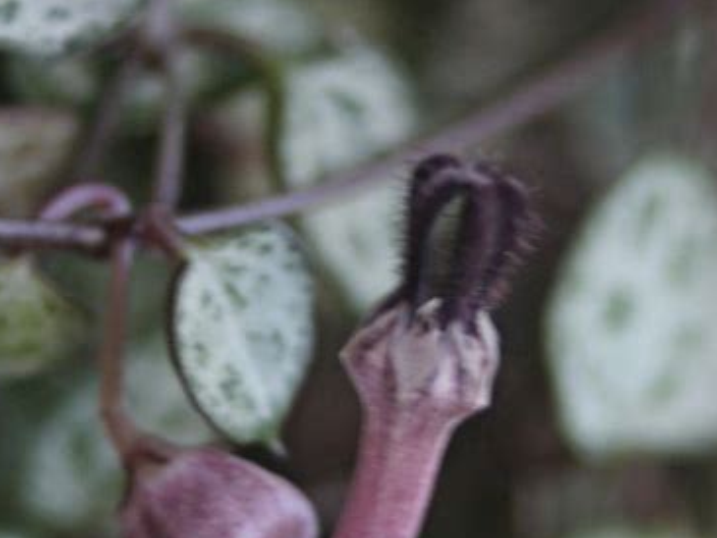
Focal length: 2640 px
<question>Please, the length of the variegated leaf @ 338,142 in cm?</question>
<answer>1.0 centimeters.</answer>
